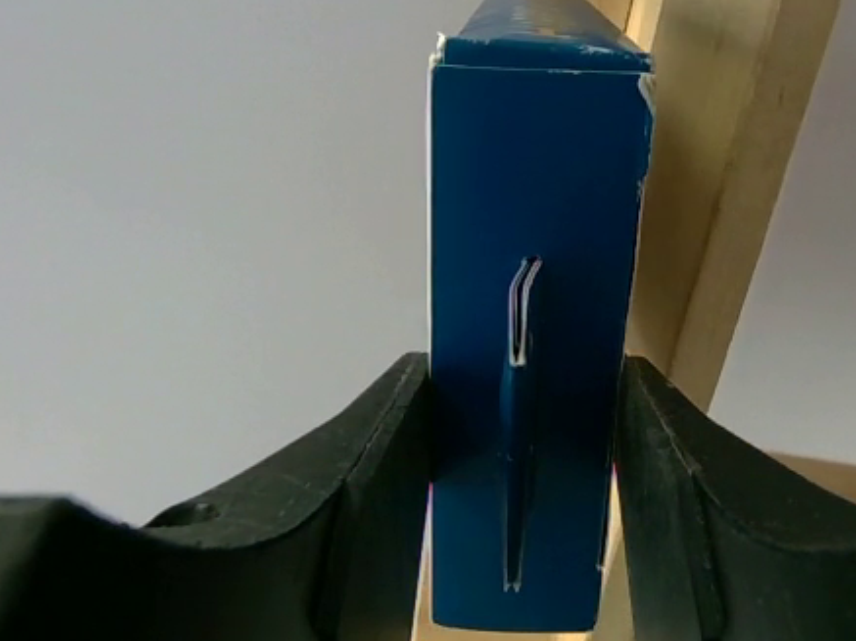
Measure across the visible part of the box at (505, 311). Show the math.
Actual size ≈ 3.2 cm
Edges: (429, 311), (625, 311)
Size in pixels = 625 − 429 = 196 px
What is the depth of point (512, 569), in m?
0.142
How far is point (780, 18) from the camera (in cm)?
17.4
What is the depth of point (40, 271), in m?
0.526
